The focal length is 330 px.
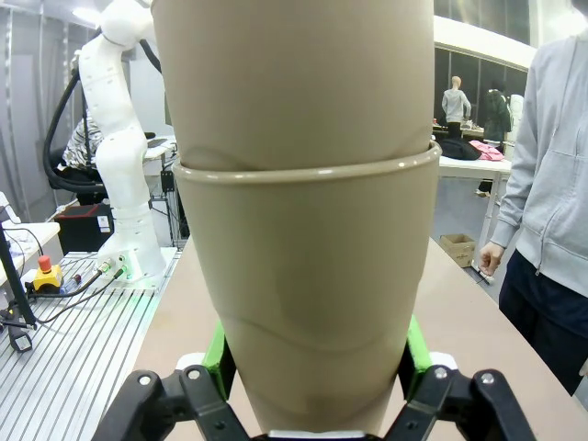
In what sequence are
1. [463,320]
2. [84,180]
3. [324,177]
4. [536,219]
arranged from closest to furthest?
[324,177]
[463,320]
[536,219]
[84,180]

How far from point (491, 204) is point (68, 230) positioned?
10.418 feet

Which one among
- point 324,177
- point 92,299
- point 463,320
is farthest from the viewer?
point 92,299

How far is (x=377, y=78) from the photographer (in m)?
0.05

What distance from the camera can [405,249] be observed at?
0.07 metres

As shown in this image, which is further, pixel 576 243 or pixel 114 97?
pixel 114 97

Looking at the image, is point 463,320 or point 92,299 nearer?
point 463,320

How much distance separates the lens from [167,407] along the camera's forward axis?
0.277 ft

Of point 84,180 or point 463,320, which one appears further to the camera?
point 84,180

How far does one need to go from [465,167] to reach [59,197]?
4.51 m

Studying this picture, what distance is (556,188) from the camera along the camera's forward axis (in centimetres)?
54.0

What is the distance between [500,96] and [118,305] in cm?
500.6

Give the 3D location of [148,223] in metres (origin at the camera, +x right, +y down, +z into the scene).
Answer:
(-0.392, -0.027, 0.836)

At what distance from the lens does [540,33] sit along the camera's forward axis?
169.46 inches

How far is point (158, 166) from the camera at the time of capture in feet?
7.92

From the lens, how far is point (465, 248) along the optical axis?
229.6cm

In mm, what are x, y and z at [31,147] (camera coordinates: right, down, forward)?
(-3122, -1027, 2982)

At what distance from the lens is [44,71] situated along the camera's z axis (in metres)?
2.91

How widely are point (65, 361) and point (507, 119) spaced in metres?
5.18

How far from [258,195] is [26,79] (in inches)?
170.65

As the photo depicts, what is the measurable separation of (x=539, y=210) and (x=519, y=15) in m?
7.01

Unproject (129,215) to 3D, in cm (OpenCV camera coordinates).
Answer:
(-42.9, -4.7, 79.1)

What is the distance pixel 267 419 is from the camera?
0.341 feet
